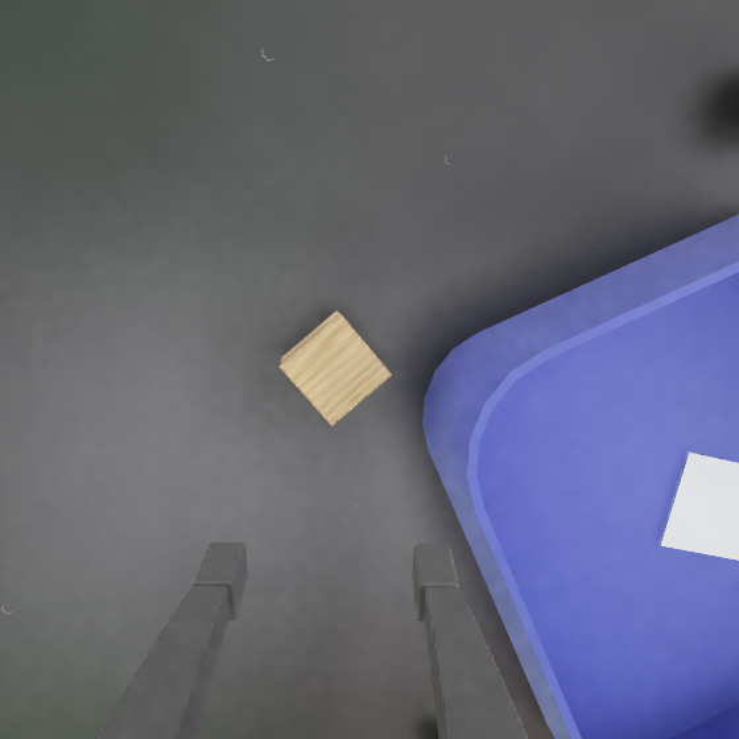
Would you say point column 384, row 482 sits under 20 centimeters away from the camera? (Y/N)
N.
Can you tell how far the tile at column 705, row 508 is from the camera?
33.0 centimeters.
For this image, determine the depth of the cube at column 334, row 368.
26.1 centimeters.
